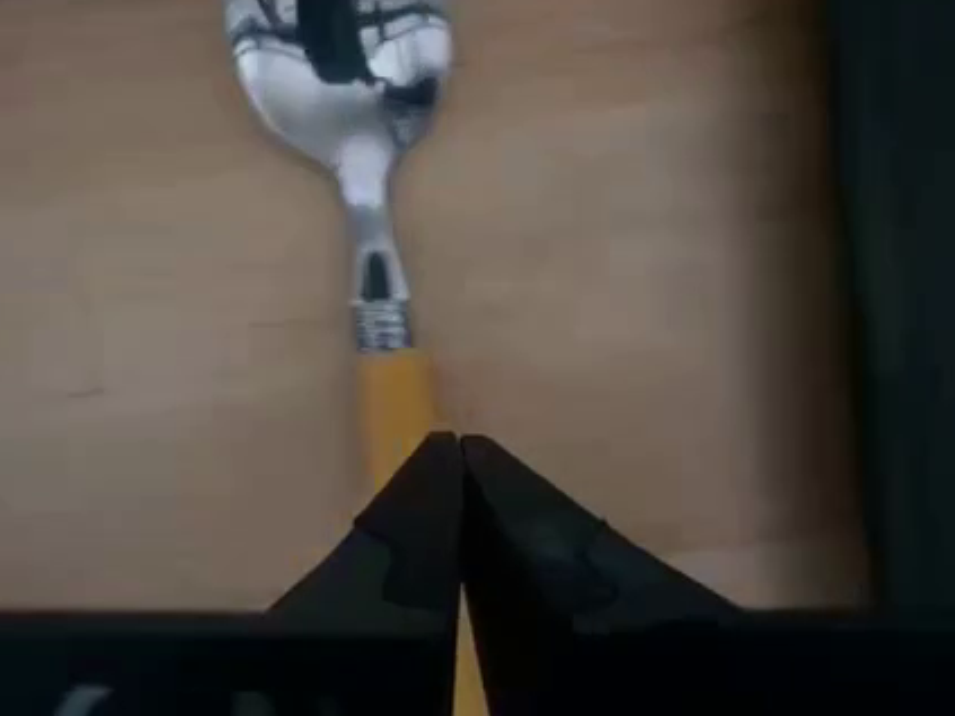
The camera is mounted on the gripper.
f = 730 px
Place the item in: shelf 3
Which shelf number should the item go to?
Shelf 3
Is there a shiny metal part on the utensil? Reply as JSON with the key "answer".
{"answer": "yes"}
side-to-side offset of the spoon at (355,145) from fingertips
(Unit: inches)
0.7 in to the left
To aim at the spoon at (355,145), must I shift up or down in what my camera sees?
Up
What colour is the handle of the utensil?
Yellow-orange
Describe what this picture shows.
A metal spoon with a yellow-orange handle lies on a wooden surface, with the dark fingers of a gripper over its handle.
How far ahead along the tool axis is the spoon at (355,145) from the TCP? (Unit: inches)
About 2.0 in
